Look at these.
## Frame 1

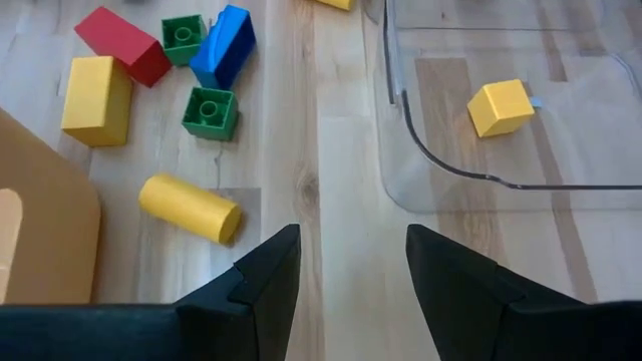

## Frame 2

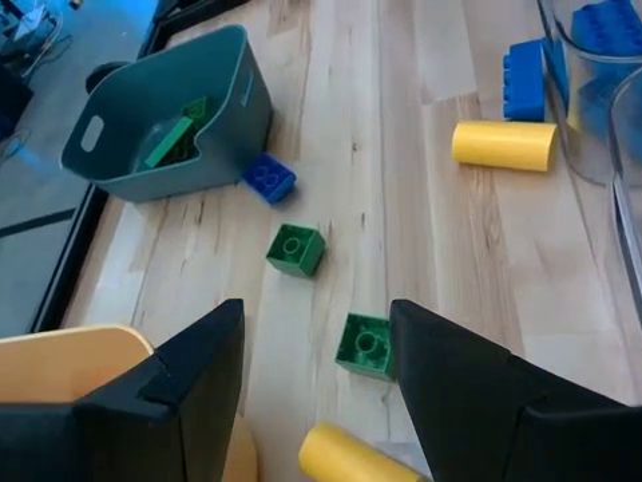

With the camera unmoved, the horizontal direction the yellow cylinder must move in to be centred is left.
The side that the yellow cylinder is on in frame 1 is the left.
